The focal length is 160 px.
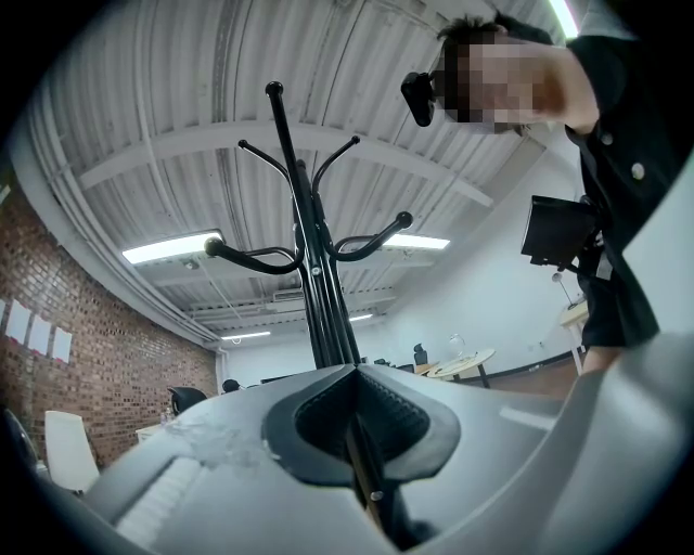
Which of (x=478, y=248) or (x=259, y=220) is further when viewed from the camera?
(x=478, y=248)

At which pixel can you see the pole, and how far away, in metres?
(313, 292), 0.165 metres

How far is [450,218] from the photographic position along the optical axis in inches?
104.17

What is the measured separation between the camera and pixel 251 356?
3.869m

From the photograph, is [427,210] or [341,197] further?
[427,210]

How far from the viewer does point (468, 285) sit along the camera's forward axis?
8.007 feet

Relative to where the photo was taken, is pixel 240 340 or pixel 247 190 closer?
pixel 247 190

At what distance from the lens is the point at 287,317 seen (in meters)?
4.151

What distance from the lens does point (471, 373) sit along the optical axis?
77.67 inches

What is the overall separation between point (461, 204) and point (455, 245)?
0.750 meters

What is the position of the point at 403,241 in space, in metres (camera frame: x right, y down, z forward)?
(0.458, -0.386, 1.431)

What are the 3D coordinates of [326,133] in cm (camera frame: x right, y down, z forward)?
(-21.8, -122.1, 104.7)

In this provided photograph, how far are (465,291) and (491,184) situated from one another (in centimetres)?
190.9

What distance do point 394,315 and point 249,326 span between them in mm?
3825

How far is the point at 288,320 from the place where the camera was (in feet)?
14.313

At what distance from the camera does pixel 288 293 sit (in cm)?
290.3

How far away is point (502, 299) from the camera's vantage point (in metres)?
1.937

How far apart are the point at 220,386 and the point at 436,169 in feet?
20.832
